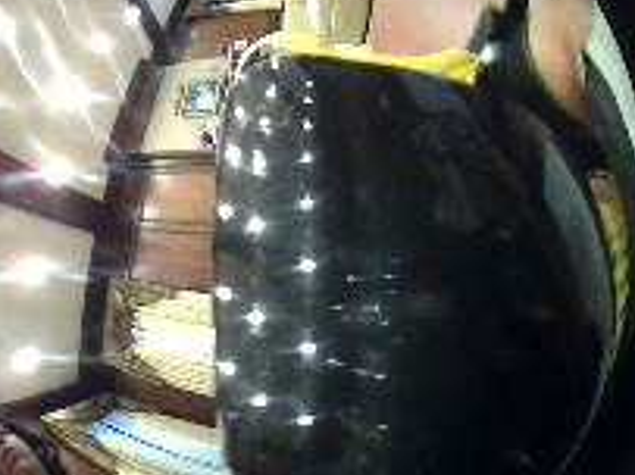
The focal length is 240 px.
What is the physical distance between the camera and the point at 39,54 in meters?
1.173

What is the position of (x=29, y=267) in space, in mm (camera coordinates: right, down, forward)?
(-3816, 595, 1763)

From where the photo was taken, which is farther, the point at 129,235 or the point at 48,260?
the point at 129,235

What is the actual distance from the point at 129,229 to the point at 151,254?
643mm

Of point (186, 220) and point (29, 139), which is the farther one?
point (186, 220)

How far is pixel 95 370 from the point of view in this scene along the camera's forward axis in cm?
284.6

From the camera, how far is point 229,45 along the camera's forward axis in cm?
367.4

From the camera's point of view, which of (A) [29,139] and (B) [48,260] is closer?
(A) [29,139]

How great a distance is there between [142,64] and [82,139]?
2.385 meters

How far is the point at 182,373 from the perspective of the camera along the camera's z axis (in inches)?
121.68

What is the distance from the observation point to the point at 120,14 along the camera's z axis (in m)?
2.396

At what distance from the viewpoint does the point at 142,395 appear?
2.959 m

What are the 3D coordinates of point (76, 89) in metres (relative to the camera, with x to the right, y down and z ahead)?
(-3.622, -2.378, 2.062)

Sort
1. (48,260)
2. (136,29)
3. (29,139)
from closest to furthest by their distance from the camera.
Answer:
(29,139) < (48,260) < (136,29)

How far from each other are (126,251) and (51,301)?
157.1 centimetres

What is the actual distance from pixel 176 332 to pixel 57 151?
11.284 ft

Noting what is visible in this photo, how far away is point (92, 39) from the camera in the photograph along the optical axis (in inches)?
78.87

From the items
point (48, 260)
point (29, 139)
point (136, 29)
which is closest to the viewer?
point (29, 139)

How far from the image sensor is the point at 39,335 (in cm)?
185.9

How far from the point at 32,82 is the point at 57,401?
5044mm

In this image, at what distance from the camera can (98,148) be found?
2.854 metres

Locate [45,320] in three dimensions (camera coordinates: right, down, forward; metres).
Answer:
(-3.841, 1.477, 2.009)

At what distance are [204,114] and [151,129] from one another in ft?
3.599
